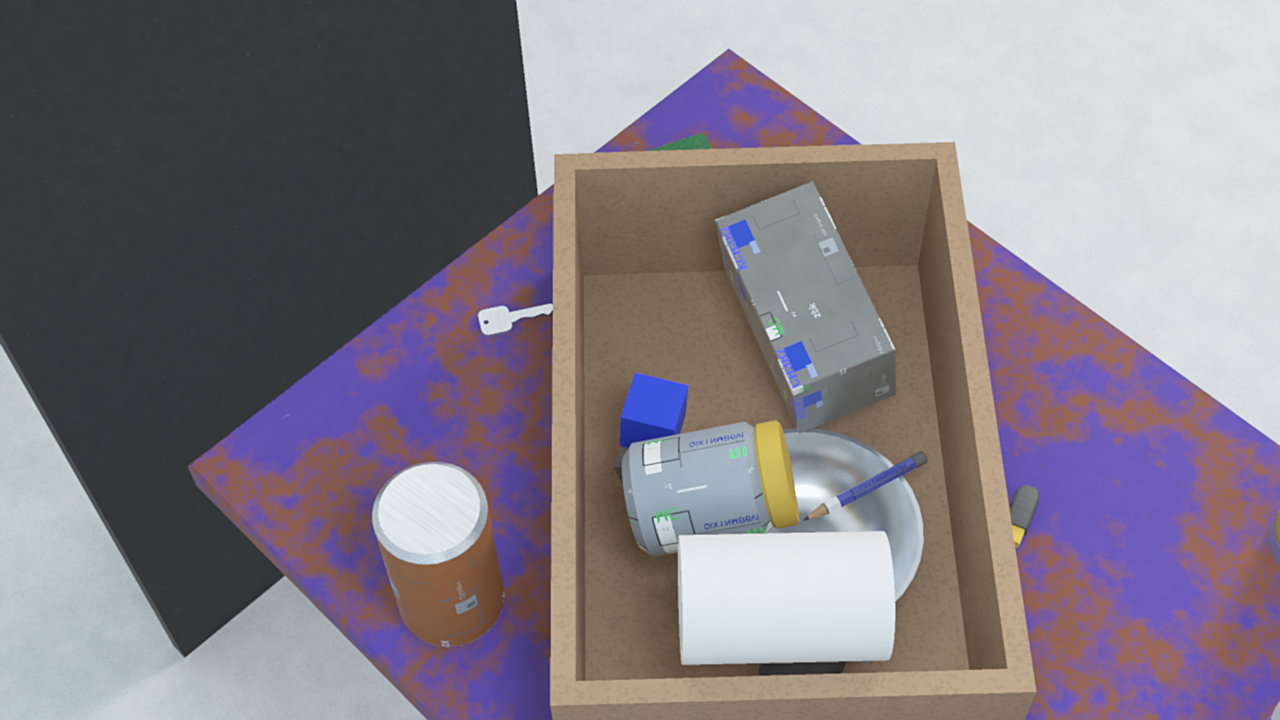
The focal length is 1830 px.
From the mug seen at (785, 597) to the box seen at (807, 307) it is 223 mm.
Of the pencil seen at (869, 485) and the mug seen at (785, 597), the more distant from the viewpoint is the pencil.
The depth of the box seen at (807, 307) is 1118 mm.
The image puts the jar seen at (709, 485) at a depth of 1050 mm.
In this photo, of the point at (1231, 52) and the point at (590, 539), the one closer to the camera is the point at (590, 539).
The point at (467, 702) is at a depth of 1113 mm.
